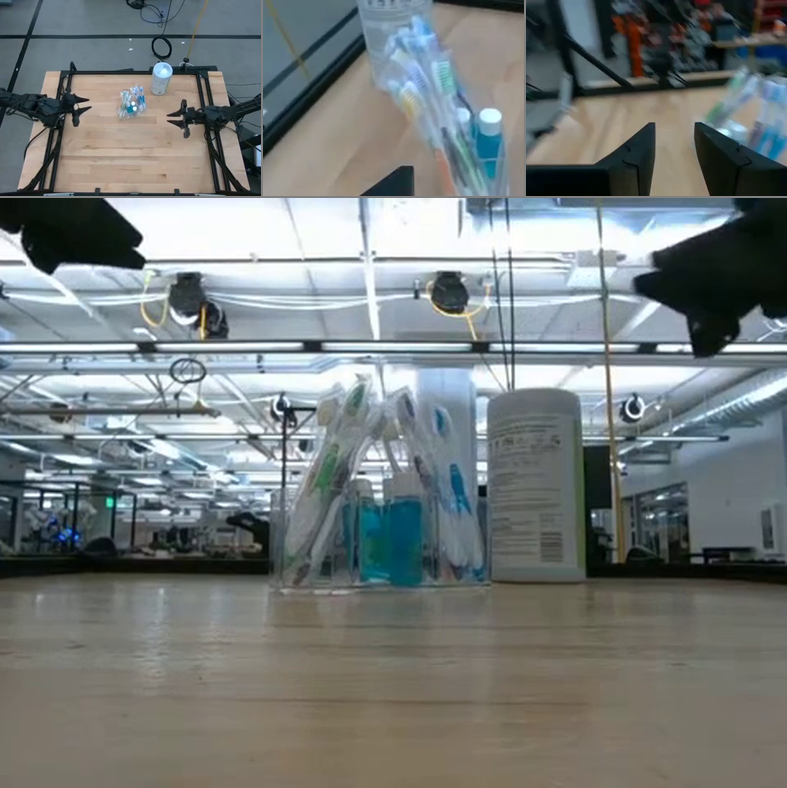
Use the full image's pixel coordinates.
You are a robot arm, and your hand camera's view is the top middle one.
Query: please estimate depth for pixel [349, 181]
Result: Depth: 44.8 cm.
Query: Which one is less deep in the scene, pixel [346, 93] or the small blue bottle at [489, 138]?
Result: Looks like the small blue bottle at [489, 138].
Query: Tell me the distance from the viewpoint to pixel [518, 147].
Result: Maybe 44.9 cm.
Query: Distance between the small blue bottle at [489, 138] and pixel [268, 91] please
Result: Approximately 189.8 cm.
Query: Range to pixel [309, 89]?
Result: It's about 57.7 cm away.
Query: Depth reading at pixel [374, 55]?
Result: Looks like 53.6 cm.
